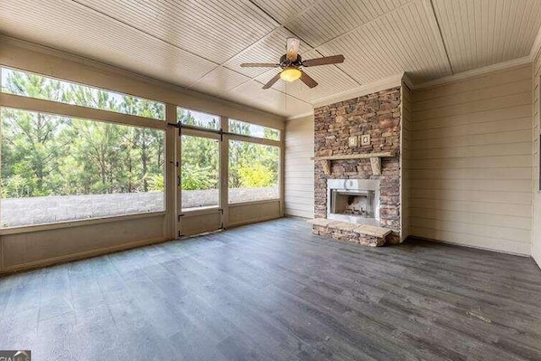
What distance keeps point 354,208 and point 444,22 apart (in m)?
3.48

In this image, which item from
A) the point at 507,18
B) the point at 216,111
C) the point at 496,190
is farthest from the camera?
the point at 216,111

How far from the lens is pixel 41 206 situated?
10.6ft

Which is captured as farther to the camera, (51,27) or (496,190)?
(496,190)

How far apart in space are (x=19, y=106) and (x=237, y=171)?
12.9 feet

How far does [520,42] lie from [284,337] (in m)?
4.83

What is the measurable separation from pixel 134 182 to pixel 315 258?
11.4 ft

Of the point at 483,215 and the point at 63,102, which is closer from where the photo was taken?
the point at 63,102

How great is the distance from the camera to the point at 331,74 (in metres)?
4.17

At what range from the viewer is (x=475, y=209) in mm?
4165

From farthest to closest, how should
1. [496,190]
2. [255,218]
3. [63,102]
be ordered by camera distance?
1. [255,218]
2. [496,190]
3. [63,102]

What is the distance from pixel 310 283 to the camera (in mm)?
2796

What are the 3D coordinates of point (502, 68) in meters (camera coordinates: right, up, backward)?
(3.82, 1.85, -3.86)

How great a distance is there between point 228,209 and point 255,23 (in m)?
4.02

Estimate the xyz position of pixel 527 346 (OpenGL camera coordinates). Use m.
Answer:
(1.97, -1.27, -1.84)

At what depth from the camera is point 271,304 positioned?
2.35 m

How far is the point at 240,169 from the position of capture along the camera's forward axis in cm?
597

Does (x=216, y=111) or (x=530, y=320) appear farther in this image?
(x=216, y=111)

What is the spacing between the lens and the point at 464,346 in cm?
182

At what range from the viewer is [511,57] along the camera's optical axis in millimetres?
3653

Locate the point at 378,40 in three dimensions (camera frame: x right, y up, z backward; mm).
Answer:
(1477, 1919, -3138)

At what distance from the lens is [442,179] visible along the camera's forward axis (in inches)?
177

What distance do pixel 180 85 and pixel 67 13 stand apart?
213cm
